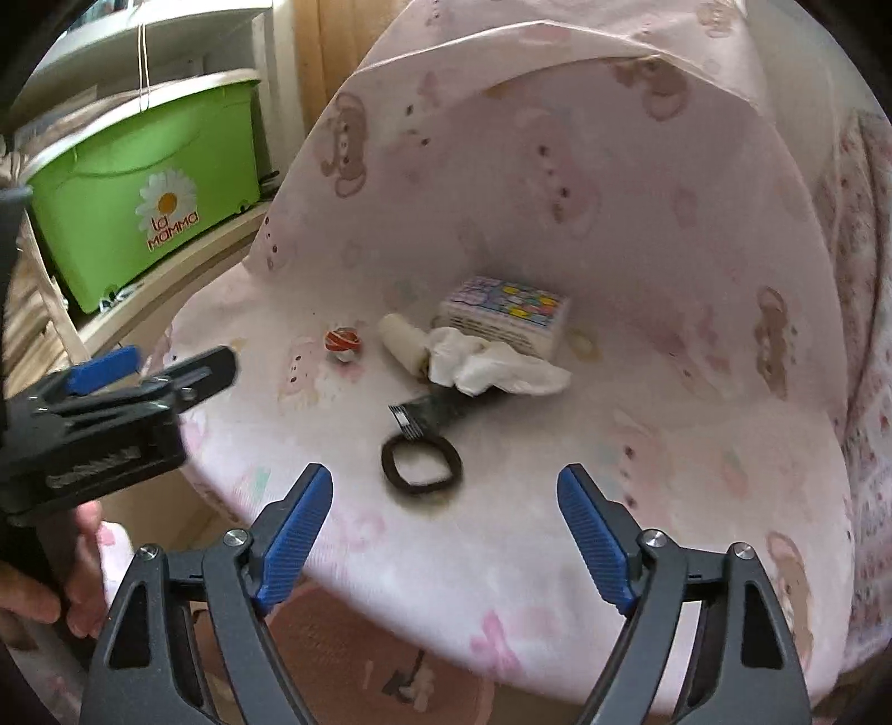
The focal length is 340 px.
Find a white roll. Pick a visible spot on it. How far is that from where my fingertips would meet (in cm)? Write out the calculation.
Where the fingertips would meet: pixel (448, 470), depth ≈ 12.9 cm
White roll: pixel (407, 343), depth ≈ 20.0 cm
Ahead = object depth − fingertip depth = 20.0 − 12.9 = 7.1 cm
Right of the fingertips ≈ -2.4 cm
Down from the fingertips ≈ -5.5 cm
Total distance = √(ahead² + right² + down²) = √(7.1² + (-2.4)² + (-5.5)²) = 9.3 cm
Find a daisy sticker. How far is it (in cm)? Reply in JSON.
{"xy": [174, 212], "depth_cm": 36.3}
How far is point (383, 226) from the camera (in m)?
0.264
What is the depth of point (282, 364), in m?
0.223
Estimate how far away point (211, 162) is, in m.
0.380
